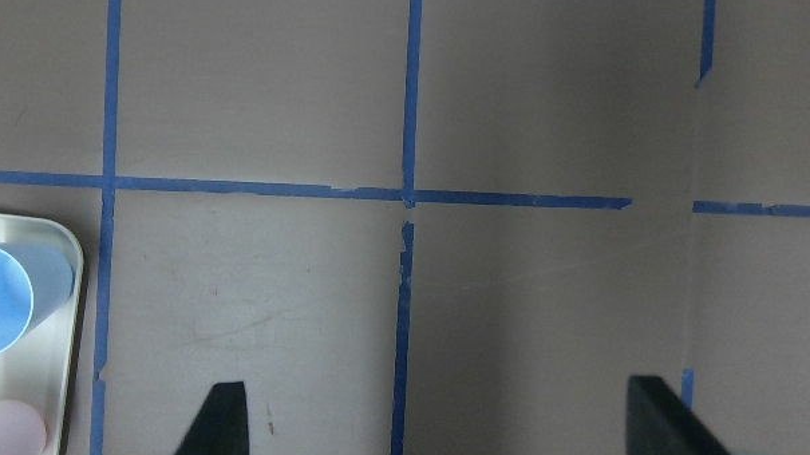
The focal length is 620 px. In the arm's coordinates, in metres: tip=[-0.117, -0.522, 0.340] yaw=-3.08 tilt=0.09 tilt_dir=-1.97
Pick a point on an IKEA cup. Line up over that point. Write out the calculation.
IKEA cup: pixel (8, 284)
Where the gripper would land: (383, 230)
Gap right in the picture ≈ -0.293 m
Gap up in the picture ≈ -0.037 m
Picture right, in the arm's axes = (cos(yaw), sin(yaw)) = (cos(-3.08), sin(-3.08)) = (-0.998, -0.062)
Picture up, in the arm's axes = (-sin(yaw), cos(yaw)) = (0.062, -0.998)
Move = gap right · picture right + gap up · picture up = -0.293 · (-0.998, -0.062) + (-0.037) · (0.062, -0.998) = (0.290, 0.055) m
Goal = tip + move = (-0.117, -0.522) + (0.290, 0.055) = (0.173, -0.467) m
Length of the move = √(0.290² + 0.055²) = 0.295 m
Lined up before the move (within 0.02 m)? 0.295 ≥ 0.02, so no
